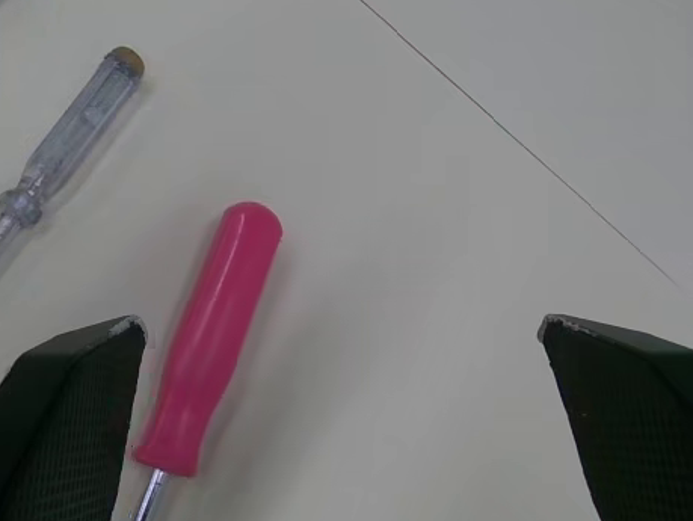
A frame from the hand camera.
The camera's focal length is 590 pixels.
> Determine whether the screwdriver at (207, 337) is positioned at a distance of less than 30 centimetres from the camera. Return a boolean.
True
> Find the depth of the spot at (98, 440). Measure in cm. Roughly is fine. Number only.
8
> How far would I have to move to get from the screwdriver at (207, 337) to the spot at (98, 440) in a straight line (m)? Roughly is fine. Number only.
0.10
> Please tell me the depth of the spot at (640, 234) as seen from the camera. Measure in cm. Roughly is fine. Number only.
30
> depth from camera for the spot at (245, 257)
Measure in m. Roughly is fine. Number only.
0.18
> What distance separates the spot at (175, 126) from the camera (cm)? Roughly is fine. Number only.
21
